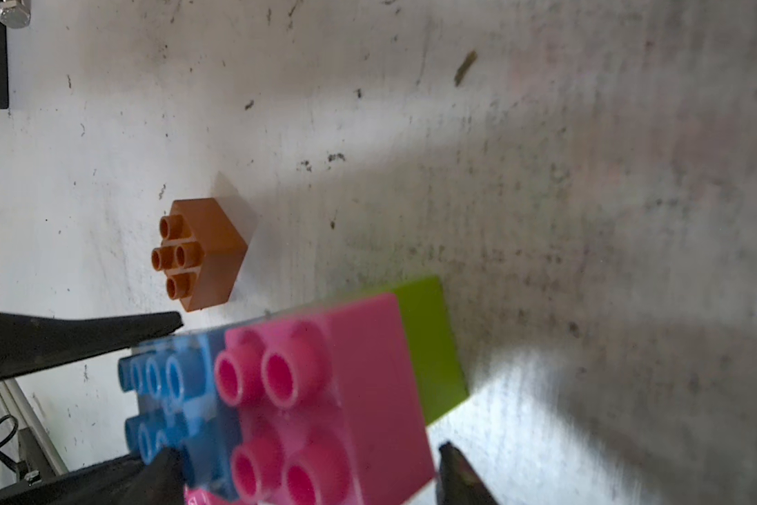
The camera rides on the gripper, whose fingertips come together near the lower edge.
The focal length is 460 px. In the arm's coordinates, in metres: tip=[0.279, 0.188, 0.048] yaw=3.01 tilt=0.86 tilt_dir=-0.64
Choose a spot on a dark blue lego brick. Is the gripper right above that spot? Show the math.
Dark blue lego brick: pixel (182, 417)
Spot straight below the gripper: (315, 478)
Offset right in the image ≈ -0.024 m
Offset up in the image ≈ 0.009 m
Image right, in the arm's axes = (cos(yaw), sin(yaw)) = (cos(3.01), sin(3.01)) = (-0.991, 0.131)
Image up, in the arm's axes = (-sin(yaw), cos(yaw)) = (-0.131, -0.991)
Move = offset right × image right + offset up × image up = -0.024 × (-0.991, 0.131) + 0.009 × (-0.131, -0.991) = (0.023, -0.012) m
Target = tip + move = (0.279, 0.188) + (0.023, -0.012) = (0.302, 0.176) m
Length of the move = √(0.023² + (-0.012)²) = 0.026 m
Lined up (within 0.02 m)? 0.026 ≥ 0.02, so no
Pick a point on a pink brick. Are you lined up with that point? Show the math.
Pink brick: pixel (343, 405)
Spot straight below the gripper: (315, 478)
Offset right in the image ≈ 0.017 m
Offset up in the image ≈ 0.023 m
Image right, in the arm's axes = (cos(yaw), sin(yaw)) = (cos(3.01), sin(3.01)) = (-0.991, 0.131)
Image up, in the arm's axes = (-sin(yaw), cos(yaw)) = (-0.131, -0.991)
Move = offset right × image right + offset up × image up = 0.017 × (-0.991, 0.131) + 0.023 × (-0.131, -0.991) = (-0.020, -0.021) m
Target = tip + move = (0.279, 0.188) + (-0.020, -0.021) = (0.259, 0.167) m
Length of the move = √((-0.020)² + (-0.021)²) = 0.029 m
Lined up (within 0.02 m)? 0.029 ≥ 0.02, so no
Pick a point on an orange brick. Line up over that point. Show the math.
Orange brick: pixel (200, 253)
Spot straight below the gripper: (315, 478)
Offset right in the image ≈ -0.090 m
Offset up in the image ≈ 0.029 m
Image right, in the arm's axes = (cos(yaw), sin(yaw)) = (cos(3.01), sin(3.01)) = (-0.991, 0.131)
Image up, in the arm's axes = (-sin(yaw), cos(yaw)) = (-0.131, -0.991)
Move = offset right × image right + offset up × image up = -0.090 × (-0.991, 0.131) + 0.029 × (-0.131, -0.991) = (0.085, -0.041) m
Target = tip + move = (0.279, 0.188) + (0.085, -0.041) = (0.364, 0.147) m
Length of the move = √(0.085² + (-0.041)²) = 0.094 m
Already lined up (within 0.02 m)? 0.094 ≥ 0.02, so no
